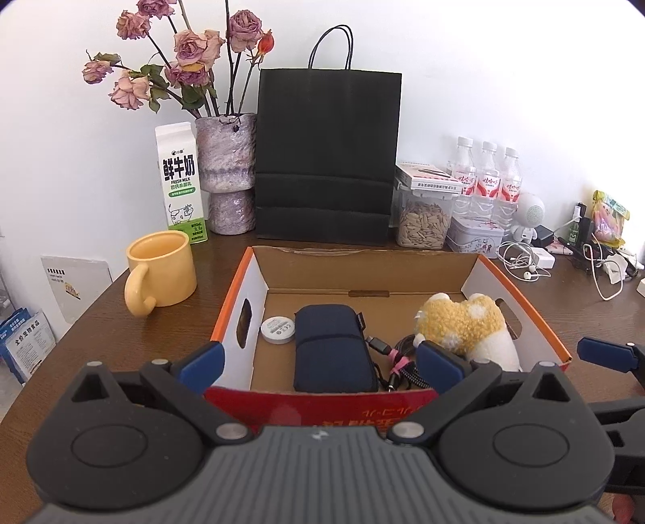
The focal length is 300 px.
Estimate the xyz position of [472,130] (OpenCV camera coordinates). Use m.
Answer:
(0.329, -0.301, 0.545)

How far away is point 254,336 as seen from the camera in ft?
1.048

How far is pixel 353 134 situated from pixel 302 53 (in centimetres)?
22.9

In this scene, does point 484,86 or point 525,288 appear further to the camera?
point 484,86

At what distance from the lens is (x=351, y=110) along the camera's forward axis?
1.517 ft

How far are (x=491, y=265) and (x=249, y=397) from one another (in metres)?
0.344

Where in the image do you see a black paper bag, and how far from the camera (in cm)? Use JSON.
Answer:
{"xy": [327, 157], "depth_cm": 50.6}

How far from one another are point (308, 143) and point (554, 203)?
25.06 inches

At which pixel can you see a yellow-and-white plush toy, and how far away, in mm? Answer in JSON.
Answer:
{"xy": [468, 329], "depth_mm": 269}

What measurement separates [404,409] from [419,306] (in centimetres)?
21.5

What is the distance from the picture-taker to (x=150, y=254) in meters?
0.396

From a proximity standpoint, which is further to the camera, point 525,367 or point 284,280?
point 284,280

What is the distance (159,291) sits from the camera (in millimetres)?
359

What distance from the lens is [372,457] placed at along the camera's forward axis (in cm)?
5.1

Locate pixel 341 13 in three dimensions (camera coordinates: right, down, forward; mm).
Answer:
(42, -524, 450)

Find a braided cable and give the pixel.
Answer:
[397,365]

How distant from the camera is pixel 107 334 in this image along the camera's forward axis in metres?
0.312

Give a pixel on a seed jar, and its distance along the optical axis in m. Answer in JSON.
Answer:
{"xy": [423, 216], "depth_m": 0.533}

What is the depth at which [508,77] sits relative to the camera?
18.56 inches

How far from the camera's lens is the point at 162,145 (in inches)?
17.40

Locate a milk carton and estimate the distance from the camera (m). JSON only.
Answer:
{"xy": [180, 184], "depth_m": 0.486}

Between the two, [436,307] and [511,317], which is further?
[511,317]

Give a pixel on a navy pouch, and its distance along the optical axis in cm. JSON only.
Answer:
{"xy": [333, 347], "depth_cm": 27.5}
